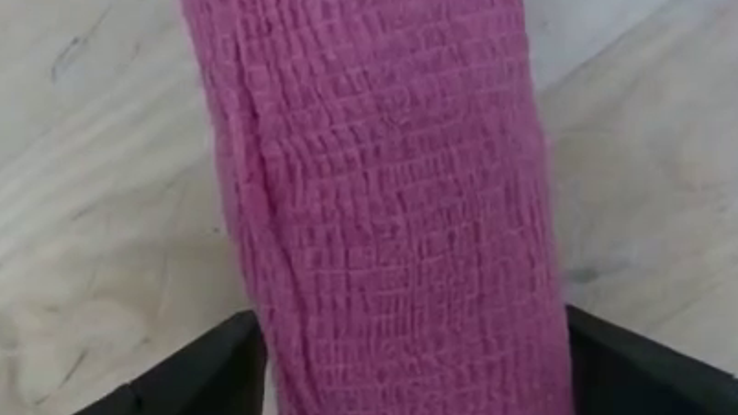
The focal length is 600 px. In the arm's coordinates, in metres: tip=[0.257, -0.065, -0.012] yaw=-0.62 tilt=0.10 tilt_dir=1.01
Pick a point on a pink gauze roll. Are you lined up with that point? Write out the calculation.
Pink gauze roll: at (377, 201)
Going straight down, the gripper lands at: (408, 326)
Error right in the picture ≈ -0.006 m
Error up in the picture ≈ 0.028 m
Picture right, in the arm's axes = (cos(yaw), sin(yaw)) = (cos(-0.62), sin(-0.62)) = (0.814, -0.581)
Picture up, in the arm's axes = (-sin(yaw), cos(yaw)) = (0.581, 0.814)
Move = error right × picture right + error up × picture up = -0.006 × (0.814, -0.581) + 0.028 × (0.581, 0.814) = (0.011, 0.026) m
Goal = tip + move = (0.257, -0.065) + (0.011, 0.026) = (0.268, -0.039) m
Distance to move = √(0.011² + 0.026²) = 0.028 m
Lined up (within 0.02 m)? 0.028 ≥ 0.02, so no
